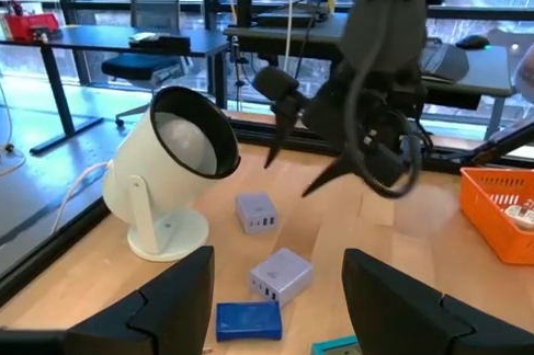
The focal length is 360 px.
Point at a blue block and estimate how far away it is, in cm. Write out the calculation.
Location: (247, 319)
Endpoints: (216, 322), (280, 320)
Size in pixels = √((280 − 216)² + (322 − 320)²) = 64 px
Actual size ≈ 6.1 cm
Depth = focal length × actual size / size in pixels = 360 × 6.1 / 64 = 34.3 cm
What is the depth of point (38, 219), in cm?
194.3
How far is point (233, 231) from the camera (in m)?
0.475
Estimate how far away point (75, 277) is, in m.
0.404
